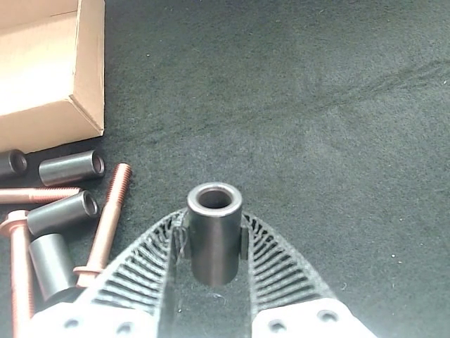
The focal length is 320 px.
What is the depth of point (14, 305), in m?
0.17
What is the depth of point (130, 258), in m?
0.10
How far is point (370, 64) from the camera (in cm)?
22.3
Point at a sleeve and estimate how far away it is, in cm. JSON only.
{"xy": [212, 243], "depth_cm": 11.3}
